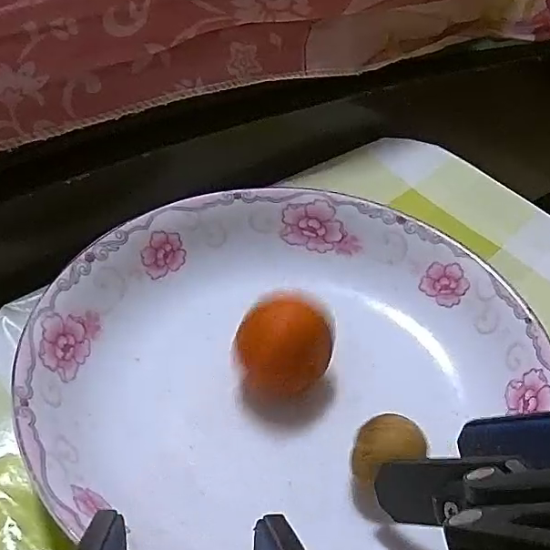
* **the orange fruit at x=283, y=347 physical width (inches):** 1.3
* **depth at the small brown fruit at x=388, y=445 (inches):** 7.8
